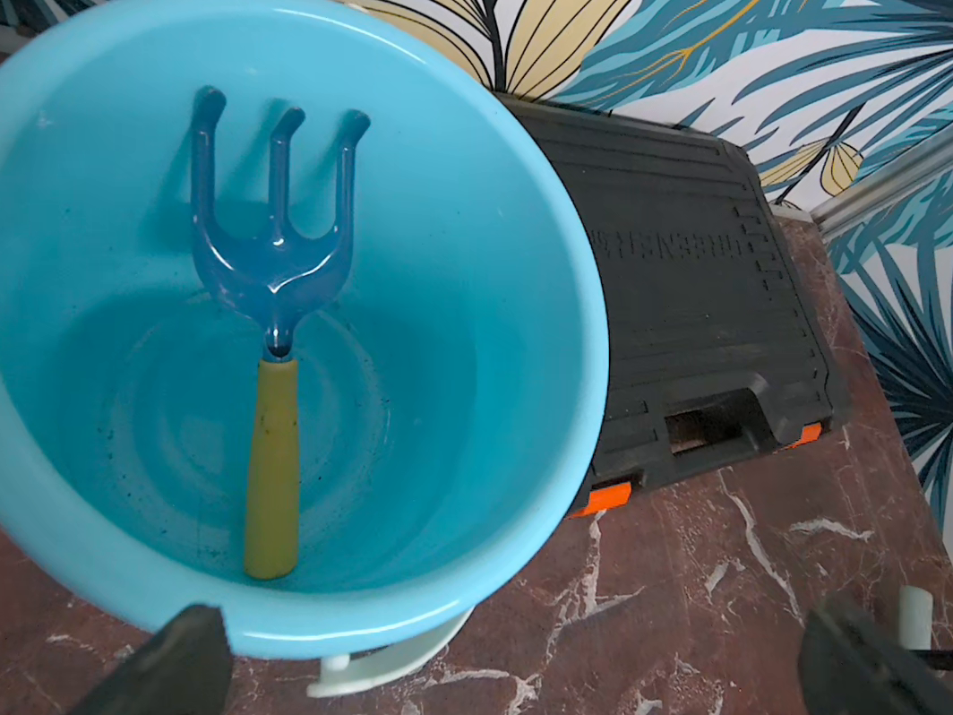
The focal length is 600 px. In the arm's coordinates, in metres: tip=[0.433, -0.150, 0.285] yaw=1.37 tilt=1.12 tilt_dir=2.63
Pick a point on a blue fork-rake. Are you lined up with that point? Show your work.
Blue fork-rake: at (274, 273)
Where the gripper would land if lowered straight down: (340, 648)
Gap right in the image ≈ -0.027 m
Gap up in the image ≈ 0.138 m
Image right, in the arm's axes = (cos(yaw), sin(yaw)) = (cos(1.37), sin(1.37)) = (0.199, 0.980)
Image up, in the arm's axes = (-sin(yaw), cos(yaw)) = (-0.980, 0.199)
Move = gap right * image right + gap up * image up = -0.027 * (0.199, 0.980) + 0.138 * (-0.980, 0.199) = (-0.141, 0.001) m
Target = tip + move = (0.433, -0.150) + (-0.141, 0.001) = (0.292, -0.149) m
Length of the move = sqrt((-0.141)^2 + 0.001^2) = 0.141 m
Lined up (within 0.02 m)? 0.141 >= 0.02, so no
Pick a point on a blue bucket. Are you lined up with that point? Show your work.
Blue bucket: at (41, 232)
Where the gripper would land if lowered straight down: (340, 648)
Gap right in the image ≈ -0.103 m
Gap up in the image ≈ 0.111 m
Image right, in the arm's axes = (cos(yaw), sin(yaw)) = (cos(1.37), sin(1.37)) = (0.199, 0.980)
Image up, in the arm's axes = (-sin(yaw), cos(yaw)) = (-0.980, 0.199)
Move = gap right * image right + gap up * image up = -0.103 * (0.199, 0.980) + 0.111 * (-0.980, 0.199) = (-0.129, -0.079) m
Target = tip + move = (0.433, -0.150) + (-0.129, -0.079) = (0.304, -0.229) m
Length of the move = sqrt((-0.129)^2 + (-0.079)^2) = 0.151 m
Lined up (within 0.02 m)? 0.151 >= 0.02, so no
